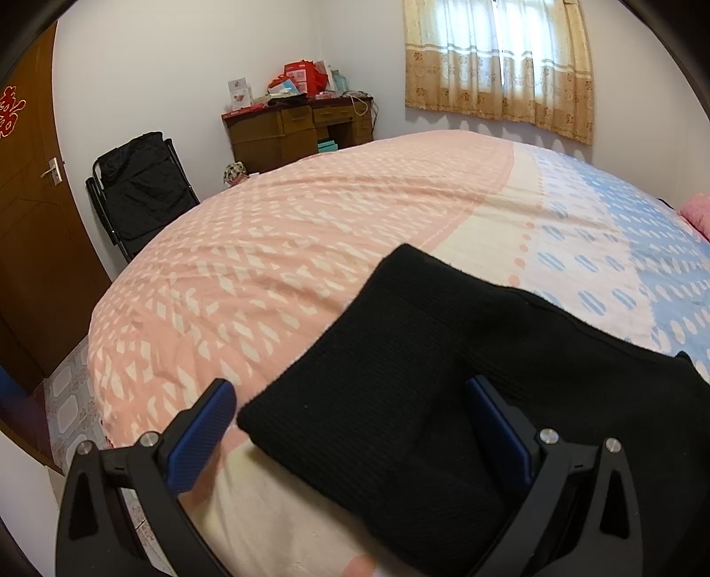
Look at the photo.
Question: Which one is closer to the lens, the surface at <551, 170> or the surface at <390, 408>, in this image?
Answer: the surface at <390, 408>

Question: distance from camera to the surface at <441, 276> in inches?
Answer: 4.6 in

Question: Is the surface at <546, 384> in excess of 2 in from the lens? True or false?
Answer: true

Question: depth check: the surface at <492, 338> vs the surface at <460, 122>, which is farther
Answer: the surface at <460, 122>

